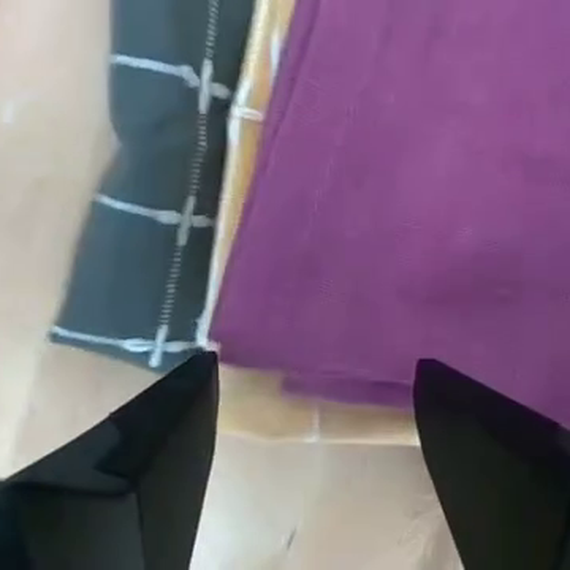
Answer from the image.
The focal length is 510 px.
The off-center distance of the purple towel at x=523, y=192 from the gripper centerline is 5.9 cm right.
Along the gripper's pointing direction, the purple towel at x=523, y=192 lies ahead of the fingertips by 4.5 cm.
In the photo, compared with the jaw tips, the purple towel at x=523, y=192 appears higher.
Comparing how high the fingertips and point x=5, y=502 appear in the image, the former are higher.
